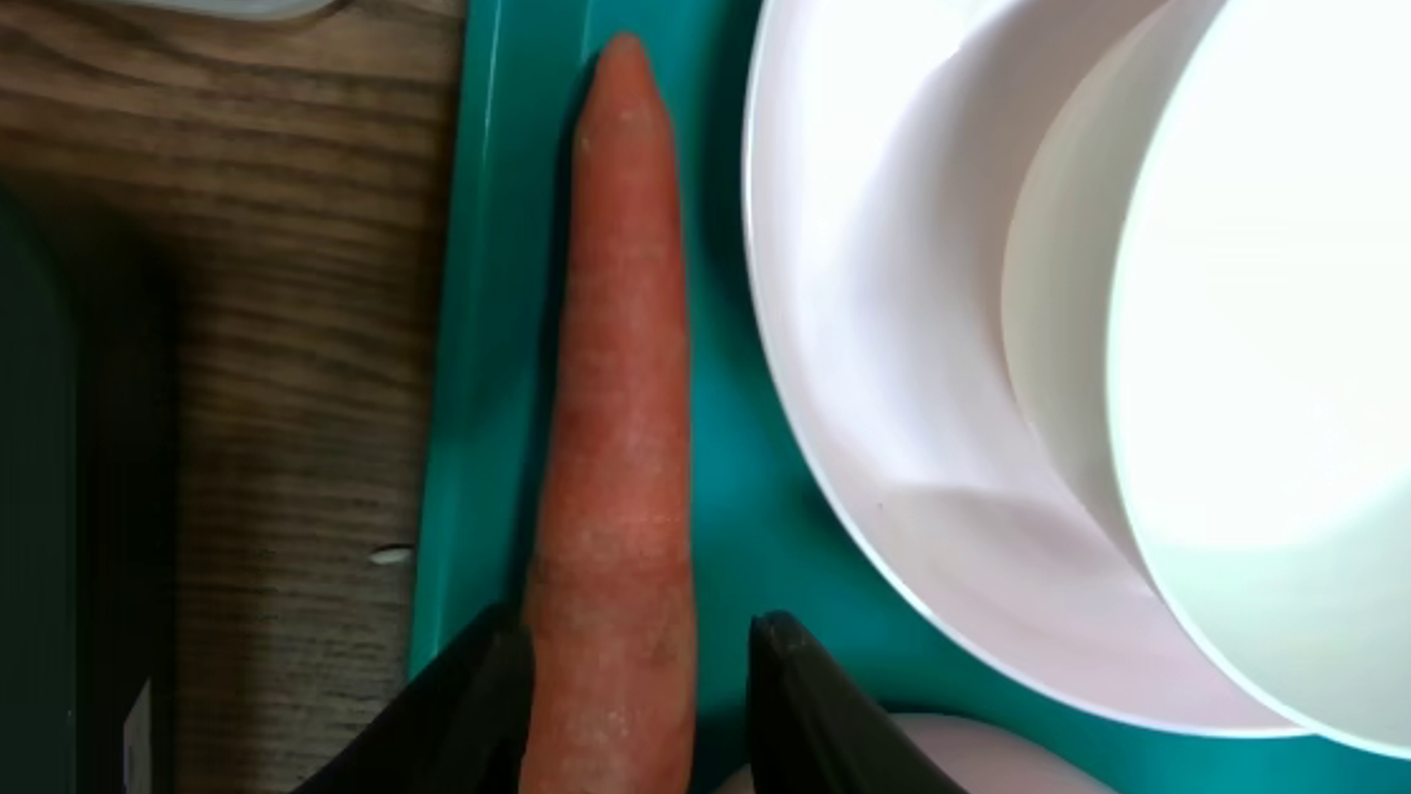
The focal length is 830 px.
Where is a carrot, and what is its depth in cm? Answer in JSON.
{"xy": [608, 580], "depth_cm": 12.1}
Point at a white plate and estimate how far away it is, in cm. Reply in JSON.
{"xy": [952, 1], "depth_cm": 13.0}
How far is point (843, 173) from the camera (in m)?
0.131
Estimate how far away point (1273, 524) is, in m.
0.144
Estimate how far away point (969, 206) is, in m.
0.137
